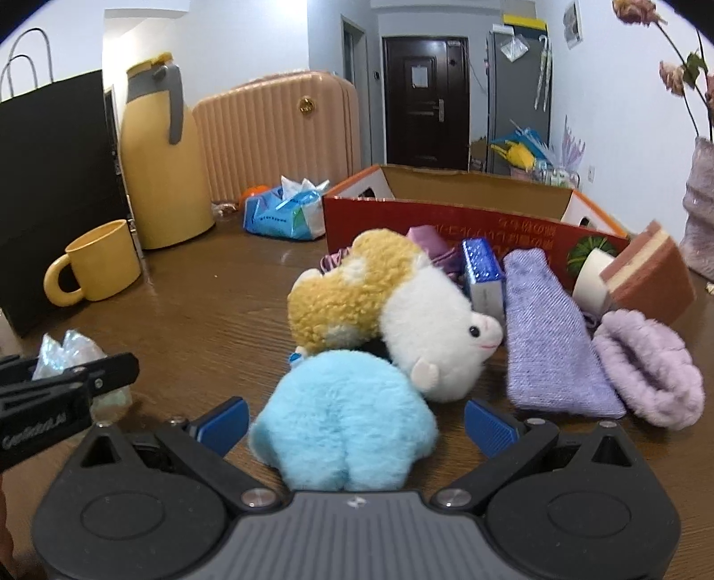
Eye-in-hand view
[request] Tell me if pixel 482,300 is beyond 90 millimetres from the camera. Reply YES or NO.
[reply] YES
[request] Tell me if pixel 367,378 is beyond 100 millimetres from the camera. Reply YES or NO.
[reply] YES
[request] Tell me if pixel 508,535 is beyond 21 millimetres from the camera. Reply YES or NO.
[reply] YES
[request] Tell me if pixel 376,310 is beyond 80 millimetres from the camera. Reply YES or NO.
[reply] YES
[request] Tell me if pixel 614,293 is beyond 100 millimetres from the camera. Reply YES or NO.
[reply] YES
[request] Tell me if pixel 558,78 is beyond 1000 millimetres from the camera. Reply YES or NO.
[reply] YES
